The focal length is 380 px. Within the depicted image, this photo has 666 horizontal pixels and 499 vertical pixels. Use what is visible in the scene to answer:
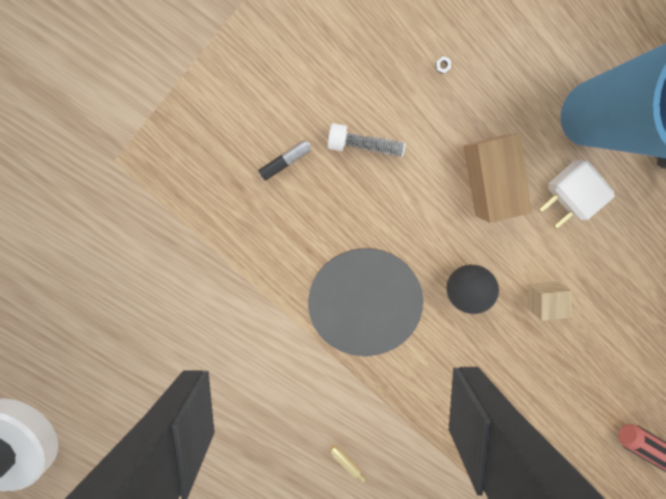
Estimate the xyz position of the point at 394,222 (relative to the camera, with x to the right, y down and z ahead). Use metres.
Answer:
(0.051, -0.022, 0.309)

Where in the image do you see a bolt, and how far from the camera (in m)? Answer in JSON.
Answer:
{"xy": [362, 141], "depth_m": 0.279}

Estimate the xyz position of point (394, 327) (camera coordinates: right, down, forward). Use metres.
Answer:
(0.054, 0.069, 0.328)

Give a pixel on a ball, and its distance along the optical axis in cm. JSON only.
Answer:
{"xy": [472, 289], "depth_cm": 28.2}

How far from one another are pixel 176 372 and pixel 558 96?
39.5cm

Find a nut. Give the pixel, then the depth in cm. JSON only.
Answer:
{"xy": [447, 64], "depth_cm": 27.5}

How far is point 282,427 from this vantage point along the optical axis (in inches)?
14.21

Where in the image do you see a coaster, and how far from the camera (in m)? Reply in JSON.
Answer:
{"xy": [365, 301], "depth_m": 0.322}

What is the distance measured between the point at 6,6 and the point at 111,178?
0.449 ft

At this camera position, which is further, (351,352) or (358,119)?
(351,352)

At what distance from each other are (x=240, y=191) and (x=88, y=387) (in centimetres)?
24.0

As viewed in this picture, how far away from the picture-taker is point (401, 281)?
317 millimetres

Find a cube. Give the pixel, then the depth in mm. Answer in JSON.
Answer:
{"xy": [549, 300], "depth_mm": 299}

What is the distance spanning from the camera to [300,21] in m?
0.273

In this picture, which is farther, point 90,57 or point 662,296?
point 662,296

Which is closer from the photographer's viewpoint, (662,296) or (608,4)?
(608,4)

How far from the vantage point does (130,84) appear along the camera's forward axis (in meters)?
0.286

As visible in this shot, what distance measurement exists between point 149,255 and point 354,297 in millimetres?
178

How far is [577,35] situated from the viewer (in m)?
0.272

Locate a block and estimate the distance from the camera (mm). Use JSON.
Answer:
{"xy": [497, 178], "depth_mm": 268}

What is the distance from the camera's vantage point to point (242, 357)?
343 mm

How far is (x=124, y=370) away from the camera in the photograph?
34.8cm

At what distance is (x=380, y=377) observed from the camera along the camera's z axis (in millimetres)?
345
